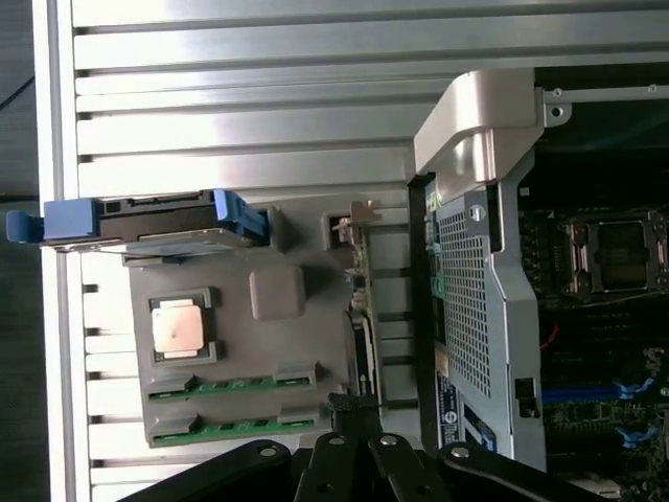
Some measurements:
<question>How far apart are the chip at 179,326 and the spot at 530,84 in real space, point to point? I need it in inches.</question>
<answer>about 12.3 in</answer>
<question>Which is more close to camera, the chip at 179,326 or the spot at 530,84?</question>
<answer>the spot at 530,84</answer>
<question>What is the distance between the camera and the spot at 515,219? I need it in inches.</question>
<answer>about 8.8 in</answer>
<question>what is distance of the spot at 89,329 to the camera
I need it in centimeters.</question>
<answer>about 37.6 cm</answer>
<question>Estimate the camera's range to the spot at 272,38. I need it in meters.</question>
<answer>about 0.380 m</answer>
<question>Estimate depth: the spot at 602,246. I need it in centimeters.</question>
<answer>about 35.5 cm</answer>
